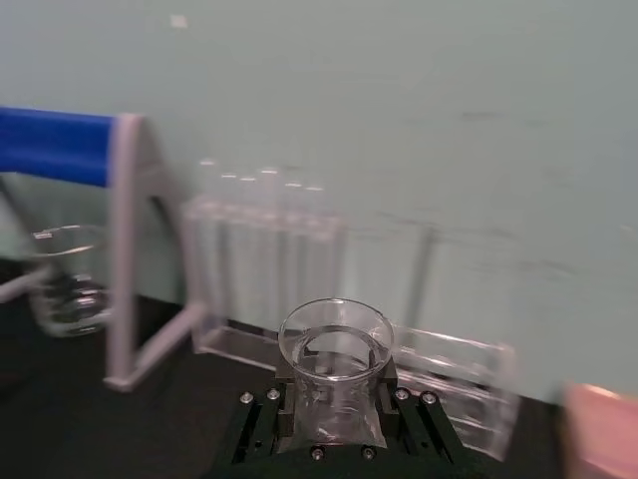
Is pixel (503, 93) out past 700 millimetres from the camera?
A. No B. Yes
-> A.
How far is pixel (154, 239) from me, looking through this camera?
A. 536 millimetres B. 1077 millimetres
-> A.
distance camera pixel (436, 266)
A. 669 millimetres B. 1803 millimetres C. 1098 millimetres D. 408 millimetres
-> D.
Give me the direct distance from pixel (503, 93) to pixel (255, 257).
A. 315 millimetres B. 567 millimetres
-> A.
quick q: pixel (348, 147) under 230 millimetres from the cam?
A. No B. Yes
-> A.
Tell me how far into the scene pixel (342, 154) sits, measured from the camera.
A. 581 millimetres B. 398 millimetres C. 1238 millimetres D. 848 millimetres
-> B.
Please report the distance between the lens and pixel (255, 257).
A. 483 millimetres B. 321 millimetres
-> A.
